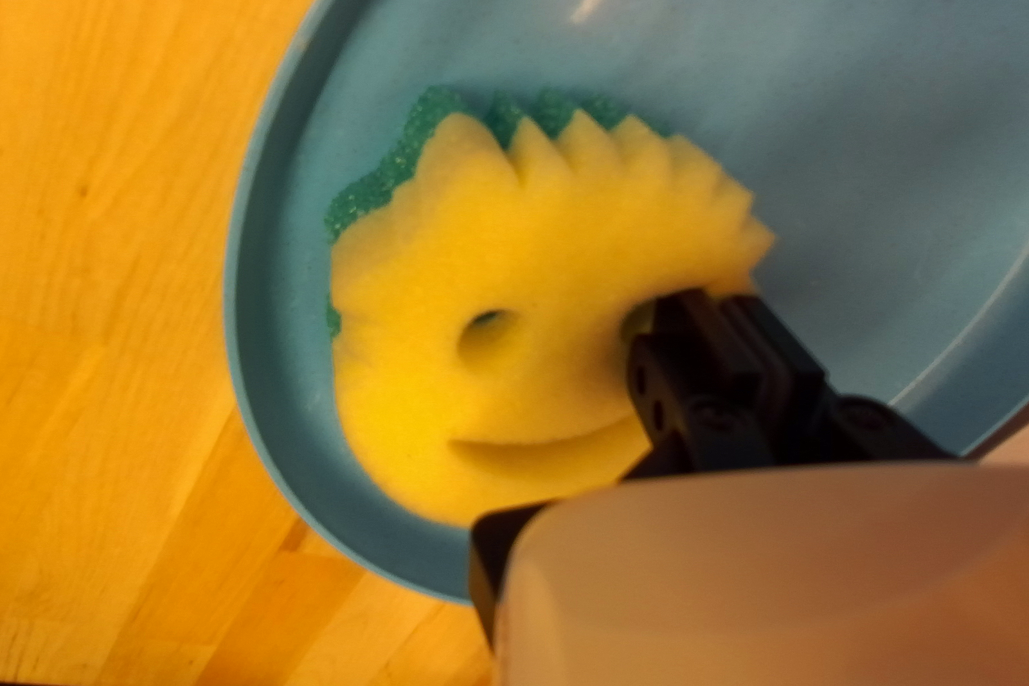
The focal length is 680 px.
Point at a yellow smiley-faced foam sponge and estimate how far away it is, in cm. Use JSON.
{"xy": [545, 216], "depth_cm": 12.9}
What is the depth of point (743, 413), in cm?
11.2
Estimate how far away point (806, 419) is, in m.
0.116
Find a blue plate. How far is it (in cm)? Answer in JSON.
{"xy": [862, 103], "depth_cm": 16.8}
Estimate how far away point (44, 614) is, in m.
0.224
